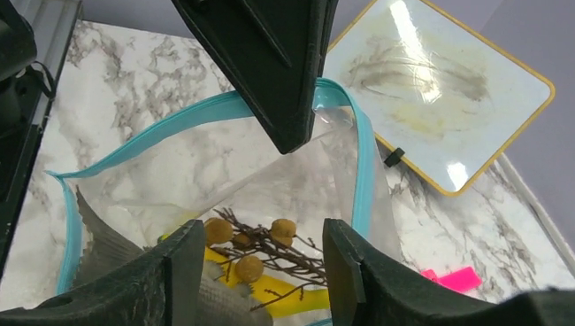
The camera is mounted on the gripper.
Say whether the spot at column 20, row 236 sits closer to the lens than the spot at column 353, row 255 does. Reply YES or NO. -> NO.
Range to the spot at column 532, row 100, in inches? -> 21 inches.
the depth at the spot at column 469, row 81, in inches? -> 22 inches.
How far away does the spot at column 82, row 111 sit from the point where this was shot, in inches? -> 18 inches.
